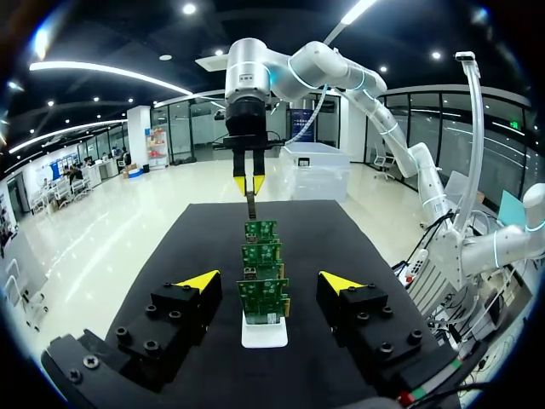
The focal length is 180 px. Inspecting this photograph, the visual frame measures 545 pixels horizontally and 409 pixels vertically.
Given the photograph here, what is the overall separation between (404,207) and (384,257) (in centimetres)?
166.2

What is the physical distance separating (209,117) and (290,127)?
2582 mm

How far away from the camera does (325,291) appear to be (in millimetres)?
98

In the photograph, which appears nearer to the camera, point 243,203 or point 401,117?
point 243,203

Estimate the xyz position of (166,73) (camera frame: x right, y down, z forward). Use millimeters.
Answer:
(-2549, -3160, 2763)

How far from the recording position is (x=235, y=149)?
1.052ft

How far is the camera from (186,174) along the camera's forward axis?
419.8 centimetres

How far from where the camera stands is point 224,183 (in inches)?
136.50

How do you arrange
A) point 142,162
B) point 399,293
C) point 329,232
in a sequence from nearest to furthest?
point 399,293
point 329,232
point 142,162

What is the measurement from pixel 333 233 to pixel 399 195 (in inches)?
139.05

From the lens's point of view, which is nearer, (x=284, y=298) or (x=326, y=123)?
(x=284, y=298)

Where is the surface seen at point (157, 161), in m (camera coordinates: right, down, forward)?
(-3.728, -1.461, 4.695)

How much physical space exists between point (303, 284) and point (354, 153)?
216.44 inches

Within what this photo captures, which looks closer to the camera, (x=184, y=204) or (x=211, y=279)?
(x=211, y=279)

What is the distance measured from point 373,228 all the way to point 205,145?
16.794ft

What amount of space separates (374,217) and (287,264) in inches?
90.78

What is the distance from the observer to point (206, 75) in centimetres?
347.1

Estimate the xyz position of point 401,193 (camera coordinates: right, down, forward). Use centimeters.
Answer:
(278.0, -29.7, 320.3)

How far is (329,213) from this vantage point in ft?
2.324

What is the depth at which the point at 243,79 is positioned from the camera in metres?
0.277

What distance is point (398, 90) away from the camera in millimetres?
3052

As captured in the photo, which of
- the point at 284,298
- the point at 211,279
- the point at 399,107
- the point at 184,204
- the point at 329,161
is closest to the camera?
the point at 211,279

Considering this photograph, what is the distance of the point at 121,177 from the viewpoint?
4516mm
